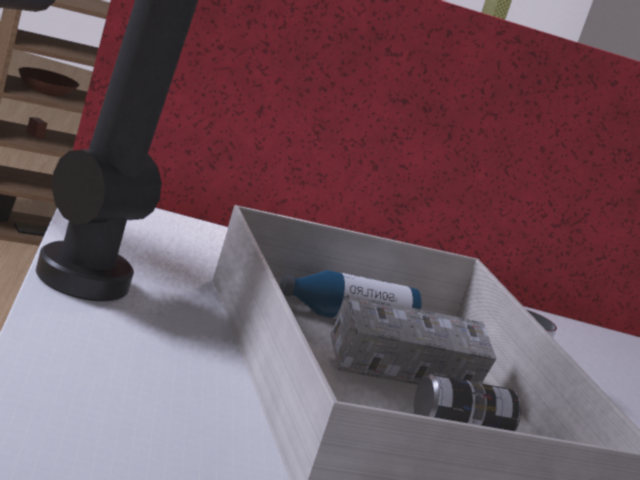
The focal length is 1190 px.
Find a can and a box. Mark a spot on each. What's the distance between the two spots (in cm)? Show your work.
Can: at (467, 402), depth: about 146.6 cm
Box: at (409, 343), depth: about 156.2 cm
Difference in the image plane: about 9.1 cm
Depth difference = 156.2 - 146.6 = 9.6 cm
Distance = sqrt(difference in the image plane^2 + depth difference^2) = sqrt(9.1^2 + 9.6^2) = 13.2 cm
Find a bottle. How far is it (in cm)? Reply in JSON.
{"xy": [338, 285], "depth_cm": 171.7}
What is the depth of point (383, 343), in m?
1.556
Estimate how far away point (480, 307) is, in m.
1.802
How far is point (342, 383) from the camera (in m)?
1.538
